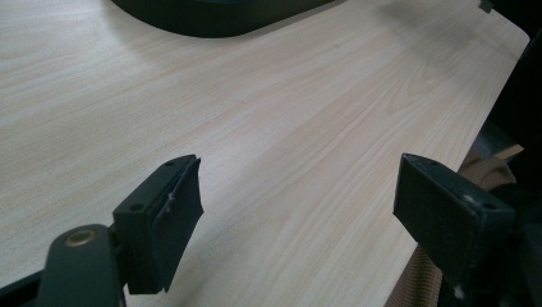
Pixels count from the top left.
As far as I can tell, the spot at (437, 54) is 32.0 centimetres from the camera.
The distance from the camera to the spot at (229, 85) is 19.8 centimetres.
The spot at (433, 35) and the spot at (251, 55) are 26.0 centimetres apart.
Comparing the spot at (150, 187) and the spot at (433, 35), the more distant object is the spot at (433, 35).
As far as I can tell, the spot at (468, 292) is 6.8 centimetres from the camera.
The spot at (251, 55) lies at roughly 22.0 centimetres from the camera.
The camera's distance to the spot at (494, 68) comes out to 34.5 centimetres.
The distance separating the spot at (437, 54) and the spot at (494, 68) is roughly 9.0 centimetres.
